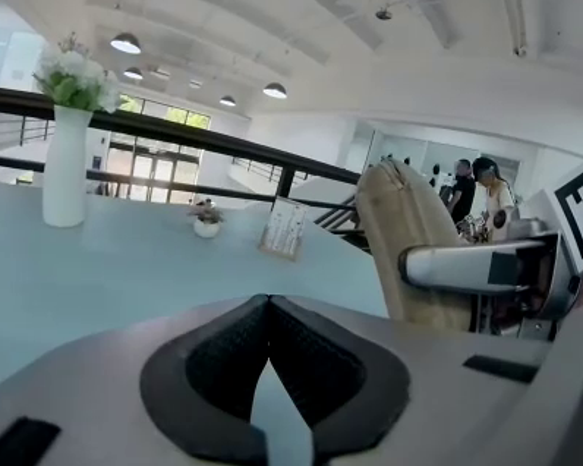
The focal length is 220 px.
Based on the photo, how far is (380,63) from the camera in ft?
11.180

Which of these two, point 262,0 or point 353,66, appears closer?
point 262,0

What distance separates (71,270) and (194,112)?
6672 millimetres

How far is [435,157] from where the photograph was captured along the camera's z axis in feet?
13.857

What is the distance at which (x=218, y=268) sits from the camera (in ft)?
1.383

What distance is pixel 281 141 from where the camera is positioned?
542.7 cm

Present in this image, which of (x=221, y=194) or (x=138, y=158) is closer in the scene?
(x=221, y=194)

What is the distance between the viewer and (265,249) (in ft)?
1.856

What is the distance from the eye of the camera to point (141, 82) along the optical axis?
4.220m

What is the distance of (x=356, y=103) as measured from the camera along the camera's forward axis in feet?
12.924

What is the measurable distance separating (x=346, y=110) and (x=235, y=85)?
3.489 m

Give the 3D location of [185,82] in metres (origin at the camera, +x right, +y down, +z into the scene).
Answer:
(-2.925, -4.074, 4.729)

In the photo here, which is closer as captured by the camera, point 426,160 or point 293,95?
point 426,160

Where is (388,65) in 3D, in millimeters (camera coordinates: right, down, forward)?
(1971, -3093, 3302)

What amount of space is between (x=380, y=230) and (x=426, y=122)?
4.138 m

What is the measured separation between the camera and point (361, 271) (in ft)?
2.039

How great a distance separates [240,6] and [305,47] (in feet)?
5.320

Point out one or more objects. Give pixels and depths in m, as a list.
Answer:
- small pot (207, 229): 0.502 m
- card stand (281, 229): 0.566 m
- dark railing (166, 129): 0.613 m
